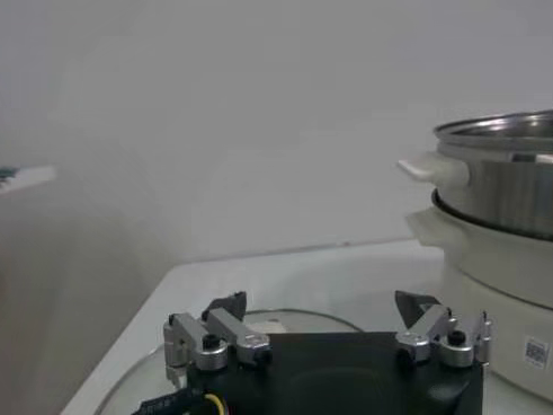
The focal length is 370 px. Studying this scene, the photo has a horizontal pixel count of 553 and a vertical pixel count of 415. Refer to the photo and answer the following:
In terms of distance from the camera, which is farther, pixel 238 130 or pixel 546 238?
pixel 238 130

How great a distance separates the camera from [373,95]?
603mm

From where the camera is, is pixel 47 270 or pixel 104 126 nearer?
pixel 104 126

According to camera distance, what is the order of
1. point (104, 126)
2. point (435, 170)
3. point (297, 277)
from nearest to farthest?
point (435, 170), point (297, 277), point (104, 126)

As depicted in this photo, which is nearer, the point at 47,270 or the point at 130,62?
the point at 130,62

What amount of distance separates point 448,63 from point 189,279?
21.83 inches

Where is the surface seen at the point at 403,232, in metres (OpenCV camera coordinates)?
(0.235, 0.047, 0.666)

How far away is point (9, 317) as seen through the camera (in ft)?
2.409

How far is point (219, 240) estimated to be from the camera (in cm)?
68.2

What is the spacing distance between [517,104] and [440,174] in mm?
432

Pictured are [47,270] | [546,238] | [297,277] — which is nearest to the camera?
[546,238]

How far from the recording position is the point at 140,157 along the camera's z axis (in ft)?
2.115

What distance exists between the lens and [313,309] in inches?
19.15

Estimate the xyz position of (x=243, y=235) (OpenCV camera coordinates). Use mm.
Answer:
(-58, 50, 678)

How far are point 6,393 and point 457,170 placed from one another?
938mm

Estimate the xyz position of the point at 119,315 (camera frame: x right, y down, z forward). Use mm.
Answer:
(-300, 207, 731)

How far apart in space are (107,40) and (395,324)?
592mm

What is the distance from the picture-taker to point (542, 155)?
9.22 inches

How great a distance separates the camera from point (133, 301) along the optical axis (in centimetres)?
72.2

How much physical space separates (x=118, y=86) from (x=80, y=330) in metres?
0.471

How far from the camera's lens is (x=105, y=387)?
0.398 metres

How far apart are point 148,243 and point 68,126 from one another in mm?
233

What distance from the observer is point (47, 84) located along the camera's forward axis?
61.7 centimetres
